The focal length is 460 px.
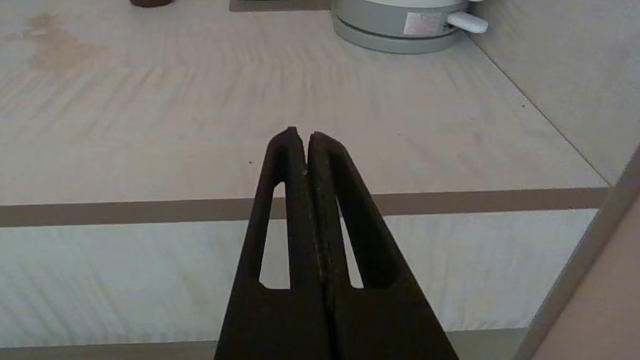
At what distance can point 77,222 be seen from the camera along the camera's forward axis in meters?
0.26

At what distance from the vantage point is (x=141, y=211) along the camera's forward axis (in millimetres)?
265

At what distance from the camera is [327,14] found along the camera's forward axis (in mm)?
515

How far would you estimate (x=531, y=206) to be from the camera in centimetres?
29.6

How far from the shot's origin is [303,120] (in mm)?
346

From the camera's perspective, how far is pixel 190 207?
269mm
